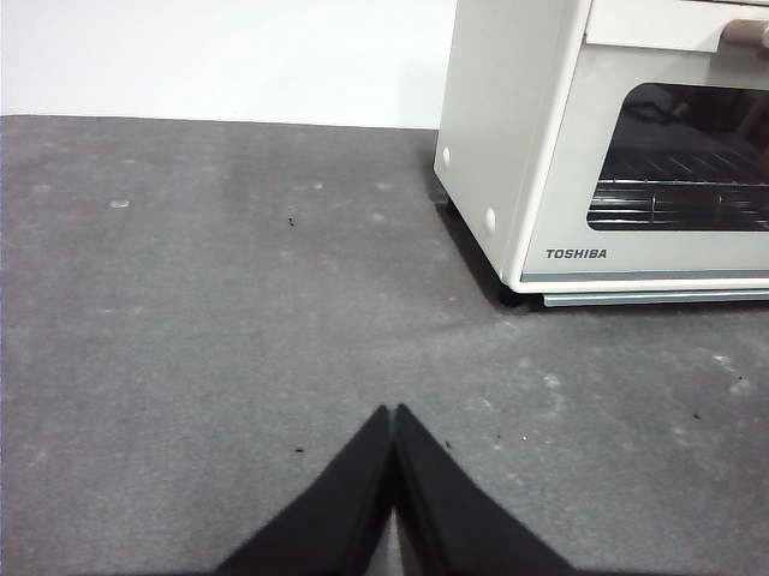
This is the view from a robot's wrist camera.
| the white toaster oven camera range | 12.0 in |
